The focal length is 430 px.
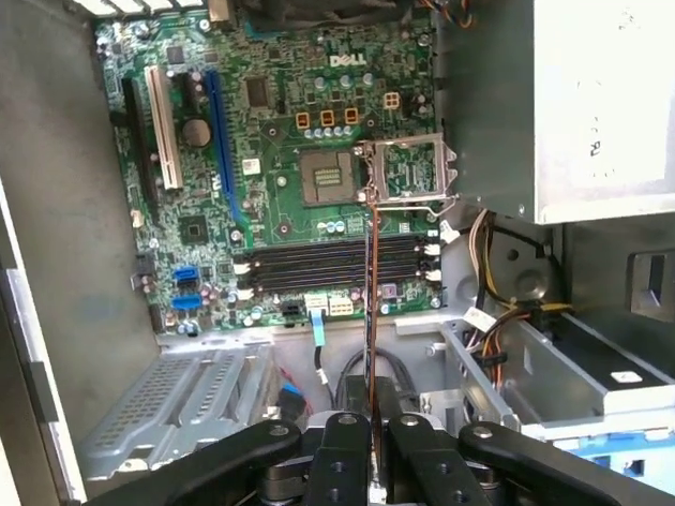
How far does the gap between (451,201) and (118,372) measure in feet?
0.938

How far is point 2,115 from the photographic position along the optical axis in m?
0.218

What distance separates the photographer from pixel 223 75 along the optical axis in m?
0.316

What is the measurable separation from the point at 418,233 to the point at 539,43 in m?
0.178

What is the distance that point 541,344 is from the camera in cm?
28.4

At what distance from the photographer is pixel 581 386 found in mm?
238

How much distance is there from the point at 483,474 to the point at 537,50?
17.2 centimetres

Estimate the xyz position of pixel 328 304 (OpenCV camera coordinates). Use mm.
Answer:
(-8, 43, 350)

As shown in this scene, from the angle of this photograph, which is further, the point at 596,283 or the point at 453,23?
the point at 596,283

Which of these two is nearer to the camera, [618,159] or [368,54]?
[618,159]

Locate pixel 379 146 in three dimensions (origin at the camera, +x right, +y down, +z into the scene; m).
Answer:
(0.032, -0.081, 0.322)

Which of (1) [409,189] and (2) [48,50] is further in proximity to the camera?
(1) [409,189]

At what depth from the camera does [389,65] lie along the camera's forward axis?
0.317 metres

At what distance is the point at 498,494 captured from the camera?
0.320 ft

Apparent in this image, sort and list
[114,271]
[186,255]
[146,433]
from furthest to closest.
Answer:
1. [186,255]
2. [114,271]
3. [146,433]

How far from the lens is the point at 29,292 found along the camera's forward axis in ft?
0.630

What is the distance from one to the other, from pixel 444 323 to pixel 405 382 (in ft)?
0.210

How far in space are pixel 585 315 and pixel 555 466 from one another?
0.274 m

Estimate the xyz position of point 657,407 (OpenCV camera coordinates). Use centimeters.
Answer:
(16.9, 8.2, 21.9)

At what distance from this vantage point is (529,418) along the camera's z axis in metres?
0.308

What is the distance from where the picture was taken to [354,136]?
12.86 inches

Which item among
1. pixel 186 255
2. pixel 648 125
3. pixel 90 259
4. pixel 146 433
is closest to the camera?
pixel 648 125

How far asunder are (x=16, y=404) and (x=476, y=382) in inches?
9.88
